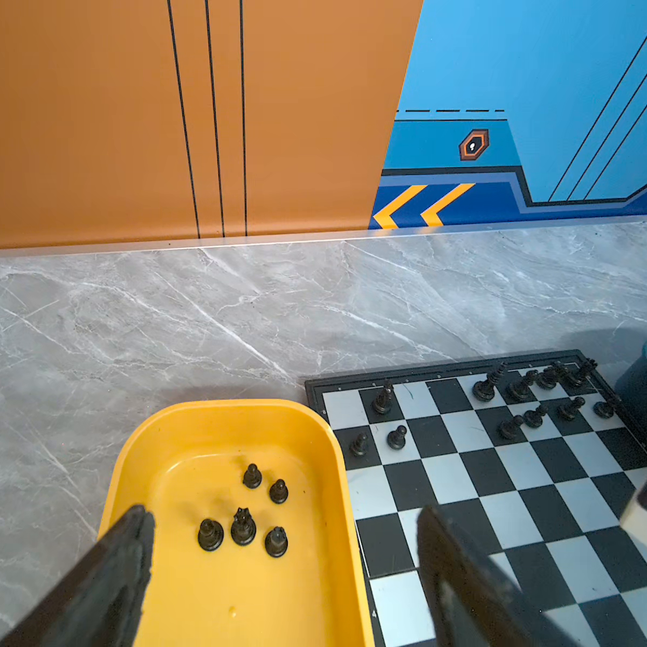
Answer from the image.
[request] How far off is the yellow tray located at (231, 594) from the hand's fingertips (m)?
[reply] 0.219
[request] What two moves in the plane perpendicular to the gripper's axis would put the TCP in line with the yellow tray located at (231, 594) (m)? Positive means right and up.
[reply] [-0.037, -0.197]
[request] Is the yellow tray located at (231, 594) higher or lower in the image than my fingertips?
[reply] lower
